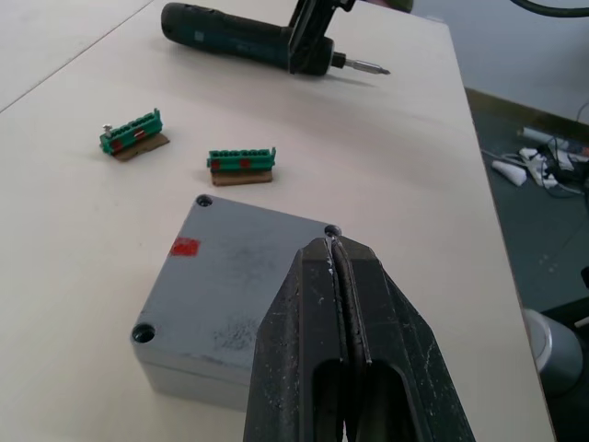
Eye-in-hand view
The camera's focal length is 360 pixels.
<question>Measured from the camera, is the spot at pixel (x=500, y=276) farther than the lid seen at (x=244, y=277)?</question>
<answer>Yes</answer>
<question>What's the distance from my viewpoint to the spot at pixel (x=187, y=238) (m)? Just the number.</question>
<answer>0.150</answer>
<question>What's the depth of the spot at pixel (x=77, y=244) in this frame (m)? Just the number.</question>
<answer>0.194</answer>
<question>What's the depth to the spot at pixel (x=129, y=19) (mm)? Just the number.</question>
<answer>380</answer>
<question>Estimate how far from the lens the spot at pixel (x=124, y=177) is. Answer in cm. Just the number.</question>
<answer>23.5</answer>
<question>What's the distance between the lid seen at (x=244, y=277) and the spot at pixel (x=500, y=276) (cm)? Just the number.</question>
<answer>17.6</answer>
